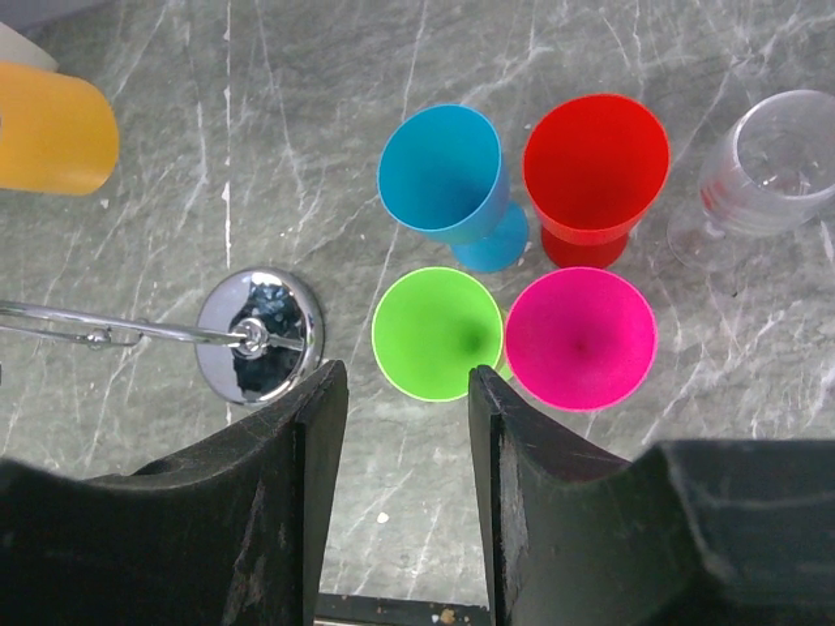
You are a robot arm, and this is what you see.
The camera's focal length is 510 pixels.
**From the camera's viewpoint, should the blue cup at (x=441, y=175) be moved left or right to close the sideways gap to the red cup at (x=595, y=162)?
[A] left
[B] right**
[B]

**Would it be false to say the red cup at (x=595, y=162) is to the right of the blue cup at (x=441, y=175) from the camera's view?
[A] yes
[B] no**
[B]

